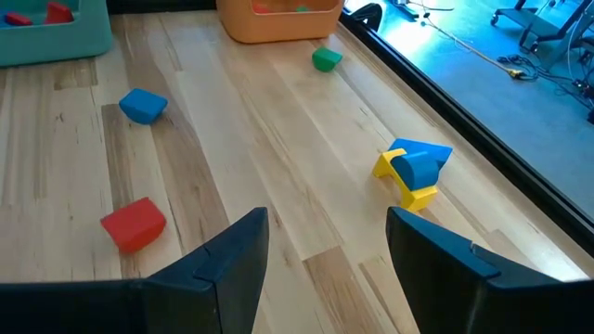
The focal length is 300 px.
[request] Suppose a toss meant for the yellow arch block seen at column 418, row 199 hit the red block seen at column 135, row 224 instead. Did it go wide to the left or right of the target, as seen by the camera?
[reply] left
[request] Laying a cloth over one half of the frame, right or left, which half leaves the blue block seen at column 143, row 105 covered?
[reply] left
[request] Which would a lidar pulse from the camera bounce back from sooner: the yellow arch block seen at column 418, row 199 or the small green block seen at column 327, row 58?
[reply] the yellow arch block
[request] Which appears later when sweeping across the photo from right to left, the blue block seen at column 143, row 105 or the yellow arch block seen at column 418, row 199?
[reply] the blue block
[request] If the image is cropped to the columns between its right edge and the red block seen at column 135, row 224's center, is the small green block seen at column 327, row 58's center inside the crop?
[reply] yes
